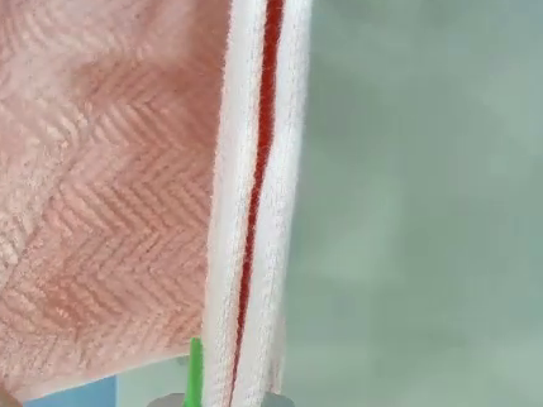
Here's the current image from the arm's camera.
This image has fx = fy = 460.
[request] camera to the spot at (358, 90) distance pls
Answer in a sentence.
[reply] The depth is 48.2cm.
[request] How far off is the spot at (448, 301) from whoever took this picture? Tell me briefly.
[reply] Close to 47.3cm.
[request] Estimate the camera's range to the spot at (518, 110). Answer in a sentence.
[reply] It's roughly 44.1cm from the lens.
